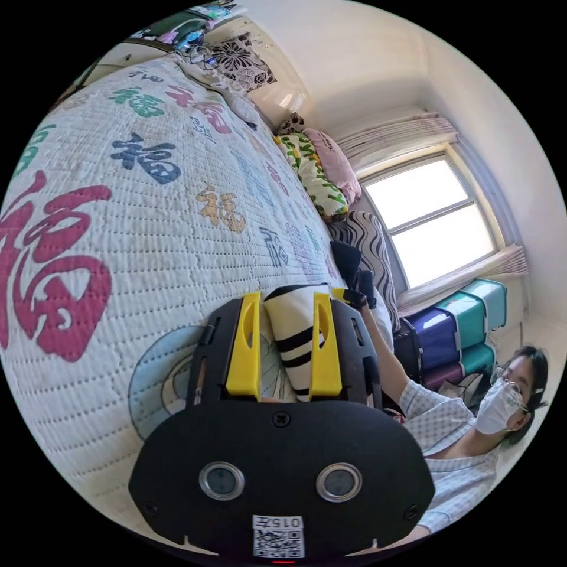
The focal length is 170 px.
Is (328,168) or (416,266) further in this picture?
(416,266)

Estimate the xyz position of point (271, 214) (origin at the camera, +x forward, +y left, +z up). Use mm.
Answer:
(322, 29, 154)

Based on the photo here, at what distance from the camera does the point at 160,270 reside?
10.1cm

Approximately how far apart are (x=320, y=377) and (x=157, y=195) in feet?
0.610

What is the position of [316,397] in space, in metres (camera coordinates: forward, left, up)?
(0.061, -0.013, -0.046)

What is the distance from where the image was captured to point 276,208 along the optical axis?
0.367m

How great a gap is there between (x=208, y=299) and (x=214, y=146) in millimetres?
281

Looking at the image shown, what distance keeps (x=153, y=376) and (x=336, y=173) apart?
179.0 centimetres

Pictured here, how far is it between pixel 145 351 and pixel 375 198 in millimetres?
2539

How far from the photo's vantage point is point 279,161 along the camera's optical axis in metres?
0.741

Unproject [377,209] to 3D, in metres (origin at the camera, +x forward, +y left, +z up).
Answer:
(1.731, -1.122, 0.972)

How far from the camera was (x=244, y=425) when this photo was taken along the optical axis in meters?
0.043

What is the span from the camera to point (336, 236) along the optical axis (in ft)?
5.014

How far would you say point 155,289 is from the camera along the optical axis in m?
0.094

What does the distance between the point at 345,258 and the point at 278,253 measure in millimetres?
714

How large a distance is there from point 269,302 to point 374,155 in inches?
94.62

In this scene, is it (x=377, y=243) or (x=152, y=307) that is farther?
(x=377, y=243)

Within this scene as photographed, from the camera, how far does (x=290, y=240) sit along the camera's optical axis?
357 mm

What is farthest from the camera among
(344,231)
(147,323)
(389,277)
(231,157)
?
(344,231)

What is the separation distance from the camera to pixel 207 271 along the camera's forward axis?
0.461 ft

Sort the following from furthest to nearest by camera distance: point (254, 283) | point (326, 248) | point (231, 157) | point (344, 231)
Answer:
1. point (344, 231)
2. point (326, 248)
3. point (231, 157)
4. point (254, 283)

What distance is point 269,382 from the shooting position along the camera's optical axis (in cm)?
15.8

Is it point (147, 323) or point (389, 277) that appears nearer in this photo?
point (147, 323)
